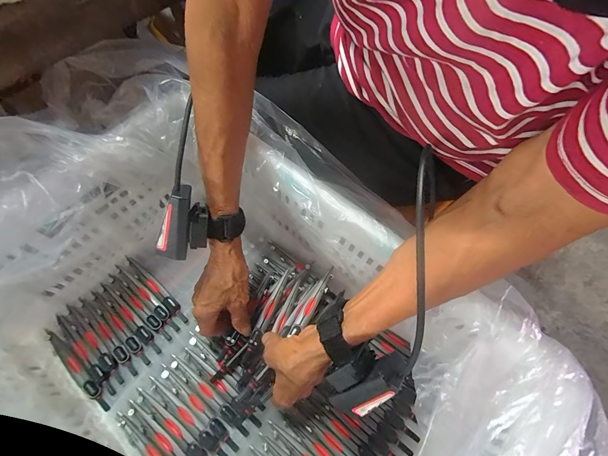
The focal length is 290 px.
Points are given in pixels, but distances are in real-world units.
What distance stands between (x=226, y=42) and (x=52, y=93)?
0.236 m

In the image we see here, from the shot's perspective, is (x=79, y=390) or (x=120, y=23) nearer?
(x=120, y=23)

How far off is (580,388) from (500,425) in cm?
6.8

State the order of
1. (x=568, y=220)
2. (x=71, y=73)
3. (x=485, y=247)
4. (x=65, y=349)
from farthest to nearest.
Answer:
(x=65, y=349) → (x=71, y=73) → (x=485, y=247) → (x=568, y=220)

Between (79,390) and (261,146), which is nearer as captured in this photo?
(261,146)

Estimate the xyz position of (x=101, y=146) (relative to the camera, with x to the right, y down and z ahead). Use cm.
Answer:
(-20.4, -8.3, 29.1)

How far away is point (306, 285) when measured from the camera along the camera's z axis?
404 millimetres

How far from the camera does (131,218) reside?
391mm

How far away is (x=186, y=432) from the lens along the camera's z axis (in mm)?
325

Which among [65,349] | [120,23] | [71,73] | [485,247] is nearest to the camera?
[485,247]

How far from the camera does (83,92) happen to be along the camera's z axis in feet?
1.112

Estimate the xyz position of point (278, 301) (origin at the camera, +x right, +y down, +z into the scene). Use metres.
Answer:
(-0.033, 0.096, 0.378)

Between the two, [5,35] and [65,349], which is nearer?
[5,35]

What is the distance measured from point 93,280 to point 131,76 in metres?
0.268

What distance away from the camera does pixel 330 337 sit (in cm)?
24.5

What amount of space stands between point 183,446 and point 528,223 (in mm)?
392

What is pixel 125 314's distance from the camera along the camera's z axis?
378 millimetres

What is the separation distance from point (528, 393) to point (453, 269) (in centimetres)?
11.3

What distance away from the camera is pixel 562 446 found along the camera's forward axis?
0.191 meters

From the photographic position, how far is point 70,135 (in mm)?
276

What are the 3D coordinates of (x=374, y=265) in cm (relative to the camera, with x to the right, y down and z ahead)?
(7.6, 4.1, 31.2)

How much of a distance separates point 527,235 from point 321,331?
6.60 inches

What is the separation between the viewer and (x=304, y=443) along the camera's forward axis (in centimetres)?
32.8
